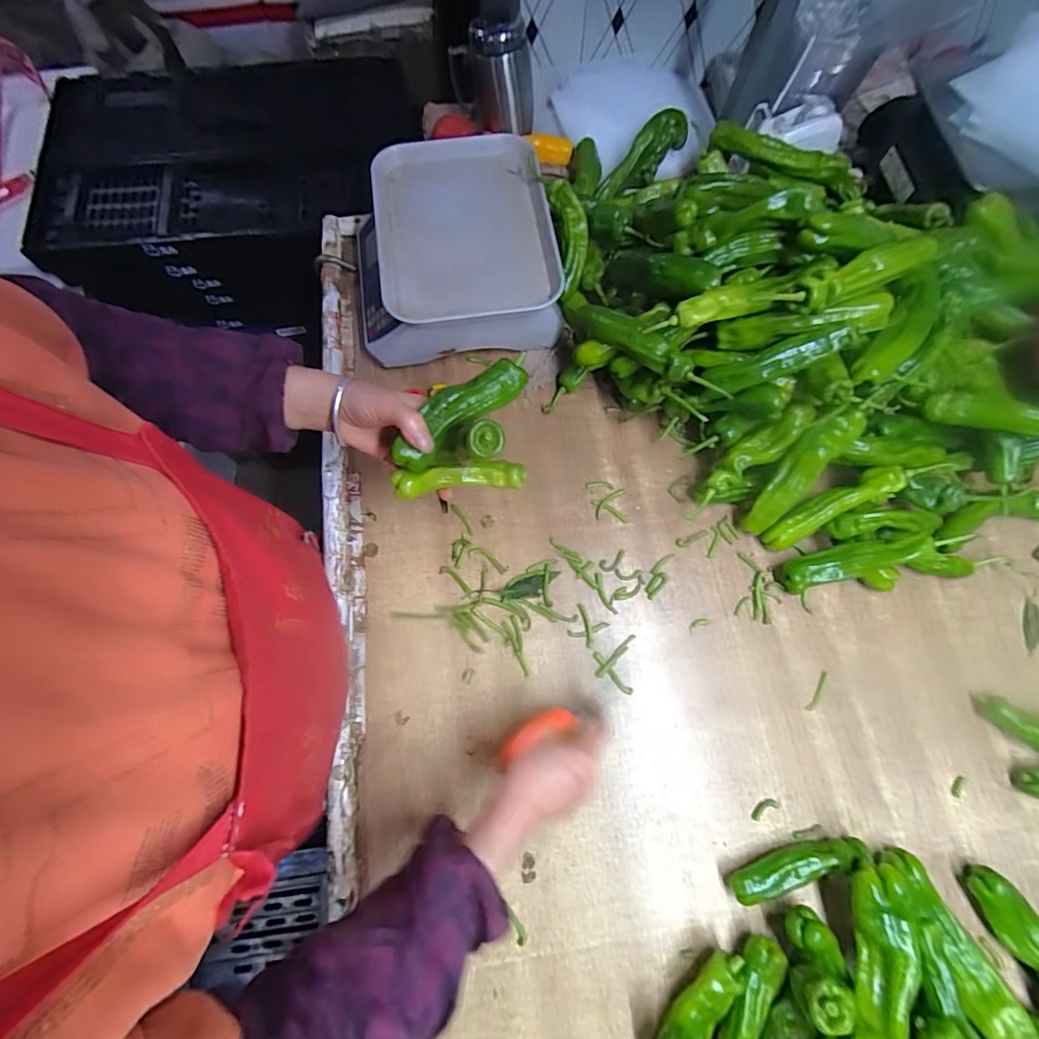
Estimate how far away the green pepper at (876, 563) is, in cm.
51.6
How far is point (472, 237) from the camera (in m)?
0.578
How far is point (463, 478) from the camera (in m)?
0.433
